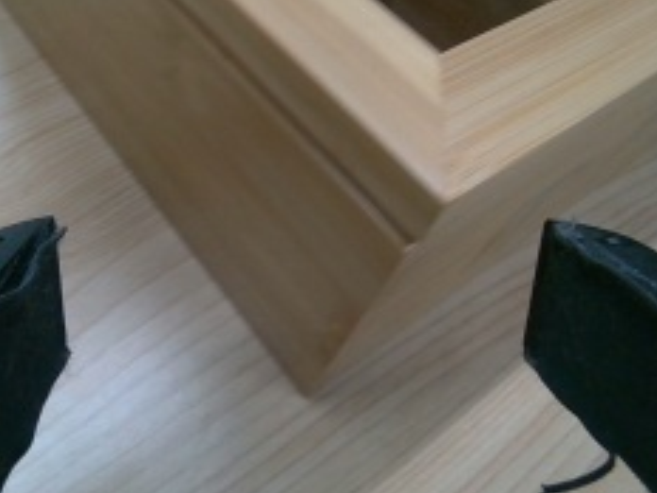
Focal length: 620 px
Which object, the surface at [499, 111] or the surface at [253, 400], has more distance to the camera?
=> the surface at [253, 400]
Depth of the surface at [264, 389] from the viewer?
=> The depth is 15.9 cm.
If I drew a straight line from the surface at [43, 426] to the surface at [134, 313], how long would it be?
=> It comes to 3.7 cm.
